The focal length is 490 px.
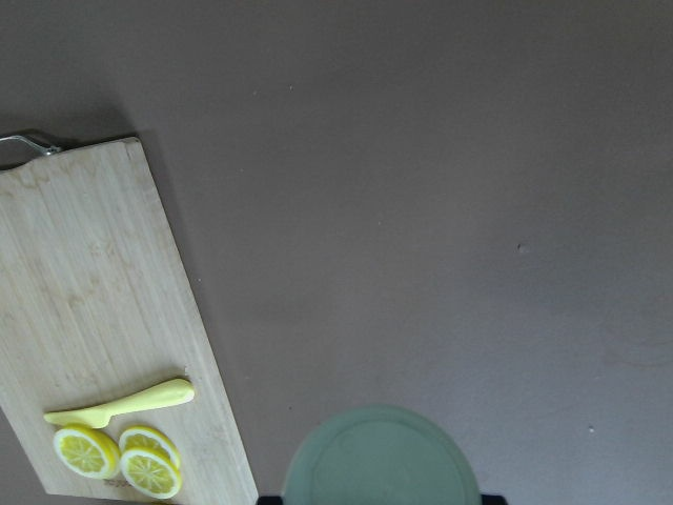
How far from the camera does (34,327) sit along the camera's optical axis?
40.8 centimetres

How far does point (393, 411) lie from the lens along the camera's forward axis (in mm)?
154

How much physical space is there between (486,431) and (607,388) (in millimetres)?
89

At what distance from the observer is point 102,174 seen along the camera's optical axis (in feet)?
1.109

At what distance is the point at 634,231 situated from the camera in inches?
11.11

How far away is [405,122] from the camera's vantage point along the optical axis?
0.289m

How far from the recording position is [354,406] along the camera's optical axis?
38.1 centimetres

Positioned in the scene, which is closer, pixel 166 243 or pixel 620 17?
pixel 620 17

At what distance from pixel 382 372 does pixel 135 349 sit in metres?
0.199

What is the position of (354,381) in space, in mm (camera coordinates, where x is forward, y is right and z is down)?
(372, 13, 100)

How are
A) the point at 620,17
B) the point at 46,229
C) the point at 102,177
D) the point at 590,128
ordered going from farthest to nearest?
the point at 46,229 > the point at 102,177 > the point at 590,128 > the point at 620,17

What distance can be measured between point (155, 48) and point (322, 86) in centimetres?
11.2

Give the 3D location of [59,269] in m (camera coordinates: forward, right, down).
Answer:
(0.377, -0.216, 0.015)

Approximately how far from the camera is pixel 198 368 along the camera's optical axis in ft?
1.258

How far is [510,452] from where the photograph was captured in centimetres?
36.3

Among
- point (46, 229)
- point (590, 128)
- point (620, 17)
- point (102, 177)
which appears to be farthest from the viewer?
point (46, 229)

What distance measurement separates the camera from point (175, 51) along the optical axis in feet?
1.003

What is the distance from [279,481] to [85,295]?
0.232 m

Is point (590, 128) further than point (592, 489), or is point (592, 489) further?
point (592, 489)

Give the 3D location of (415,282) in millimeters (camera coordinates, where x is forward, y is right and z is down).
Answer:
(328, 53, 21)

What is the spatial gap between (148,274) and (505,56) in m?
0.280

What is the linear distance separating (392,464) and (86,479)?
44.6 centimetres

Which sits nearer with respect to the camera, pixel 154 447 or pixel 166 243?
pixel 166 243
